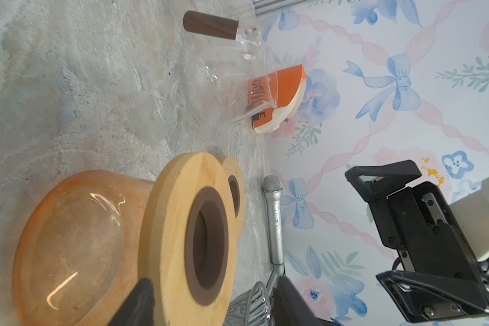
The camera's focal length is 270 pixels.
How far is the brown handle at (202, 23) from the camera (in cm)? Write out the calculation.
Real span ≈ 6.2 cm
Endpoints: (183, 19), (236, 31)
Apparent span = sqrt((236 - 183)^2 + (31 - 19)^2) = 54 px
Depth = focal length * real span / apparent span = 270 * 6.2 / 54 = 31.0 cm
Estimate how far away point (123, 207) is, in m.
0.232
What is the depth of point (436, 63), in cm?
69.4
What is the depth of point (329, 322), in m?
0.512
